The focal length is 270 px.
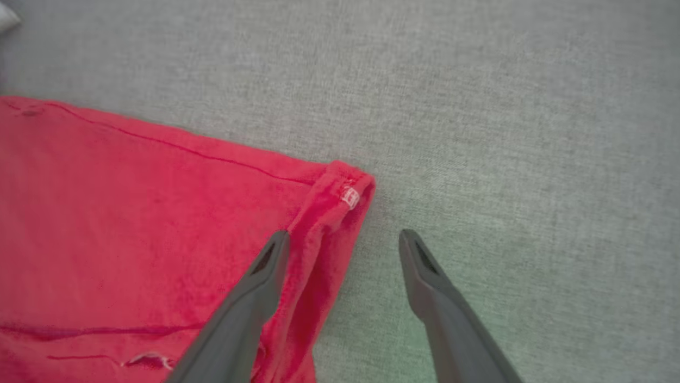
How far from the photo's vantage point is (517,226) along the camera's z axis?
0.391 ft

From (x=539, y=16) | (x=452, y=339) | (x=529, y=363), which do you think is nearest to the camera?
(x=452, y=339)

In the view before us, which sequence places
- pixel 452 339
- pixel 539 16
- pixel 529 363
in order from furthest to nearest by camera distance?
pixel 539 16
pixel 529 363
pixel 452 339

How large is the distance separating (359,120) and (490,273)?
9.4 centimetres

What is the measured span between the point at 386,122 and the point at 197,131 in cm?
10.1

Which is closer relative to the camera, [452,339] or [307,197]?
[452,339]

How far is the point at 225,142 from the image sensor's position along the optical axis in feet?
0.46

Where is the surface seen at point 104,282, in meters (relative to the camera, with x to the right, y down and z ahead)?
(-0.121, 0.046, 0.130)

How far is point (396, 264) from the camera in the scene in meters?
0.12

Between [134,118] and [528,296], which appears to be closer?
[528,296]

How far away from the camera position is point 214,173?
137 mm

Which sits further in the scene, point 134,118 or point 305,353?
point 134,118

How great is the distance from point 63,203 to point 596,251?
0.879ft

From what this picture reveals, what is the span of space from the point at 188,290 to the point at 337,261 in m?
0.07

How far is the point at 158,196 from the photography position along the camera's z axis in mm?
137

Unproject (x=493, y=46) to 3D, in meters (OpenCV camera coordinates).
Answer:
(0.078, -0.073, 0.139)

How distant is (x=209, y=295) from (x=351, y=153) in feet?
0.32

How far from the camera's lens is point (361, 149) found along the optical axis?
0.439 ft

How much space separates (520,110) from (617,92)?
50mm

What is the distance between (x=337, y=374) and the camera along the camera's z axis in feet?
0.38

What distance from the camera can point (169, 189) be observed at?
5.41 inches

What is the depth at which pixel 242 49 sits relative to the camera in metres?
0.15

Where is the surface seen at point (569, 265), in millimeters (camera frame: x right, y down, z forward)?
(102, 33, 114)
